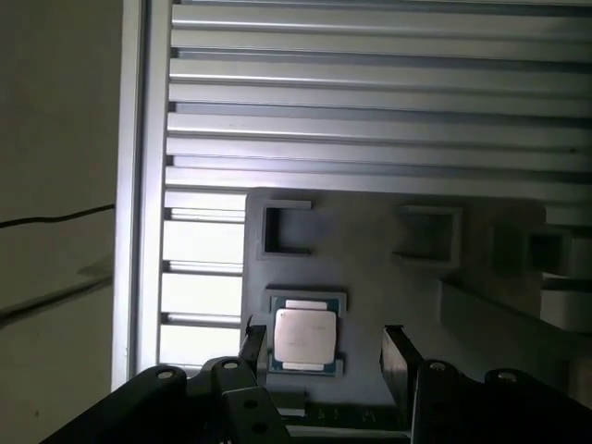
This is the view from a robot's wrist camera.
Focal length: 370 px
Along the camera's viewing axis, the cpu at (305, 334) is 25.1 cm out.
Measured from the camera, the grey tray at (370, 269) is 26.4 cm away.
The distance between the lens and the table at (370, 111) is 26.7 cm.
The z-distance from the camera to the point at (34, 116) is 109.7 cm.
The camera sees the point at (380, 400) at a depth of 26.7 cm.
